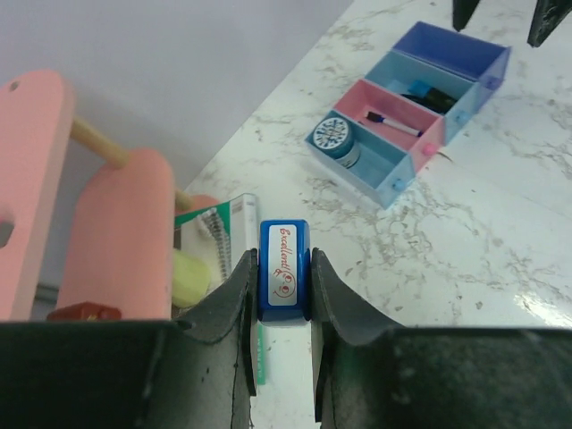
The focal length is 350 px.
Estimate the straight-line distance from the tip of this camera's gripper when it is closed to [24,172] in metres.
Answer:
0.309

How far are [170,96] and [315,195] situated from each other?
0.311 m

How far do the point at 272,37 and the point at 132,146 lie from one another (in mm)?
345

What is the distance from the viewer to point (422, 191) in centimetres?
55.4

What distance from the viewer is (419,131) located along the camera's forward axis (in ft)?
1.925

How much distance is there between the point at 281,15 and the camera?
68.3 centimetres

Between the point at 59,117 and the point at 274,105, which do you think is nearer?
the point at 59,117

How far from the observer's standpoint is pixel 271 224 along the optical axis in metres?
0.133

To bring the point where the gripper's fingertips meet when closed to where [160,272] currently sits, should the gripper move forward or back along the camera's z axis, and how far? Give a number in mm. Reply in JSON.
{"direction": "forward", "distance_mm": 281}

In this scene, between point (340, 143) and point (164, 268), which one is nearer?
point (164, 268)

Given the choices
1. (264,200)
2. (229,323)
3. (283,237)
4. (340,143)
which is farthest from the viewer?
(264,200)

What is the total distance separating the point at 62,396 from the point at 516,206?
57.8 centimetres

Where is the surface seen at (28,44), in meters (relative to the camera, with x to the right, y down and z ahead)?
(-0.340, -0.221, 0.448)

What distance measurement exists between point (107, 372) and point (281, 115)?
73.3cm

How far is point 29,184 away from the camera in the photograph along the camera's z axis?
0.313m

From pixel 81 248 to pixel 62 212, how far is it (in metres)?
0.123

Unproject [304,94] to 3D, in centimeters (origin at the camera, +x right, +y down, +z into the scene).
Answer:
(2.8, -25.3, 73.2)

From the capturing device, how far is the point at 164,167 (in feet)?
1.655

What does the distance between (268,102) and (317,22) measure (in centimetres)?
20.3

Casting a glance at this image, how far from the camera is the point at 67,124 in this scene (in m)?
0.352

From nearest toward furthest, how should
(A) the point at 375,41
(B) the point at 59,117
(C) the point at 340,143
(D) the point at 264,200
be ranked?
(B) the point at 59,117 → (C) the point at 340,143 → (D) the point at 264,200 → (A) the point at 375,41

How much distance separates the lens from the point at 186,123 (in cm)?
66.9

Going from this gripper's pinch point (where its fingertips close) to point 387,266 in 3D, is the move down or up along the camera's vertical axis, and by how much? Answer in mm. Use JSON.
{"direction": "down", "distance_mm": 59}

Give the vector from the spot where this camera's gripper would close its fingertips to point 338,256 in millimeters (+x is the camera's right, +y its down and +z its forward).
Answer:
(77, 48, 413)

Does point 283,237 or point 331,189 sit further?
point 331,189

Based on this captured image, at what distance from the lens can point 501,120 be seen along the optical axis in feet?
1.815

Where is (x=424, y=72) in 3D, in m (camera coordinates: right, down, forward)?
(0.223, -0.237, 0.579)
